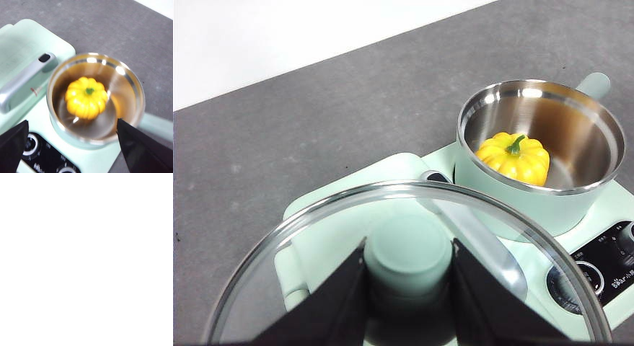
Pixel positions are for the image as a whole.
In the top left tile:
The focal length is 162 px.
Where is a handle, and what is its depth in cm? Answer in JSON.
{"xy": [22, 84], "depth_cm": 27.5}
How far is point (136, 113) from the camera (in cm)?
25.5
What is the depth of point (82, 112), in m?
0.29
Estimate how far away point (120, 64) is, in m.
0.28
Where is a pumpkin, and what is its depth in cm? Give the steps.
Location: (86, 97)
Opposite edges: (67, 87), (104, 108)
Size in pixels = √((104 − 67)² + (108 − 87)²) = 43 px
Real size ≈ 7.9 cm
Depth = focal length × real size / size in pixels = 162 × 7.9 / 43 = 29.8 cm
